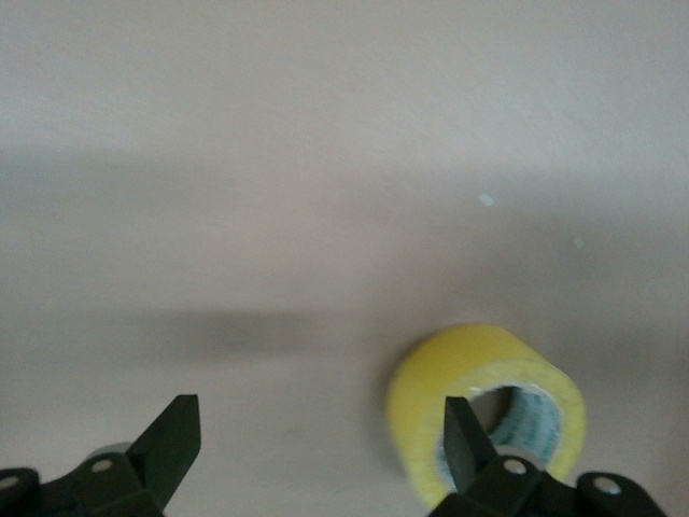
Question: what is distance of the point at (90, 96) to the camera
In inches, please.
Answer: 8.0 inches

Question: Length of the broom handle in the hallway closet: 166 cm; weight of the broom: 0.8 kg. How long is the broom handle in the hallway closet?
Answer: The broom handle is 166 cm long.

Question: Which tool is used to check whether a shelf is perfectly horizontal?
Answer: A spirit level

Question: Work out whether the point at (405, 351) or the point at (164, 490) is the more distant one.
Answer: the point at (405, 351)

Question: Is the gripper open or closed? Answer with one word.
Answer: Open

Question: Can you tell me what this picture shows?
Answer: A yellow roll of tape lies on a plain pale surface, with the two black fingers of a gripper at the bottom of the view.

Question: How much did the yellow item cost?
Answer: I can't tell its price from the photo.

Question: i need the depth for the point at (224, 254)
In inches, please.
Answer: 9.2 inches

